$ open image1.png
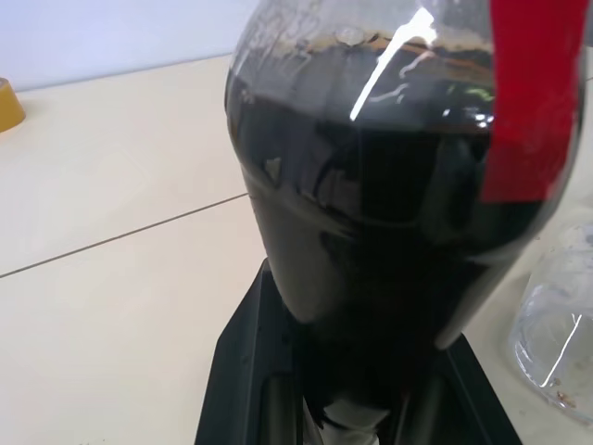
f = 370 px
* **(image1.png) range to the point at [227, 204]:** 27cm
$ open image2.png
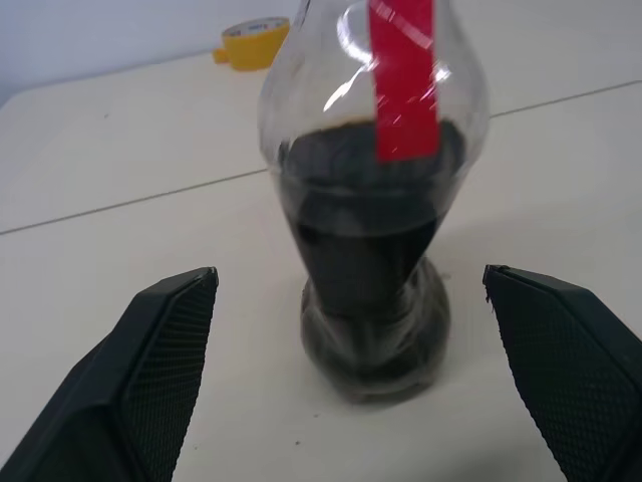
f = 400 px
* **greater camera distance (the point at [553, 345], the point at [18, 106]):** the point at [18, 106]
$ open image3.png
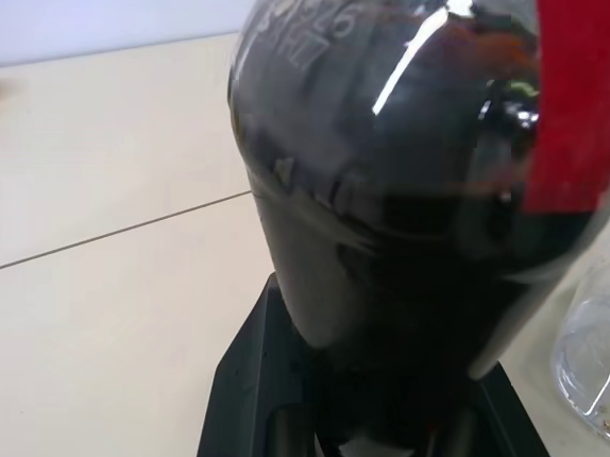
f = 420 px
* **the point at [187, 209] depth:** 26cm
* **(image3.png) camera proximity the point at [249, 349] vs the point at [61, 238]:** the point at [249, 349]
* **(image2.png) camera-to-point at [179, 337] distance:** 7cm
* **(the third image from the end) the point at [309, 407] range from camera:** 7cm
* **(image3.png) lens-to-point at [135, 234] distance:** 24cm
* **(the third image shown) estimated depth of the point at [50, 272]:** 22cm
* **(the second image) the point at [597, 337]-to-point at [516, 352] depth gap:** 2cm
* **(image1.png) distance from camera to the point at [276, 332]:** 6cm
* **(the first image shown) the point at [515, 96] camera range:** 6cm
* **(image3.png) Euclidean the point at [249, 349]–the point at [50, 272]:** 20cm
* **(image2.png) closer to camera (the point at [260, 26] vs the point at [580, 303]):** the point at [580, 303]
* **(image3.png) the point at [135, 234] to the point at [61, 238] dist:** 4cm
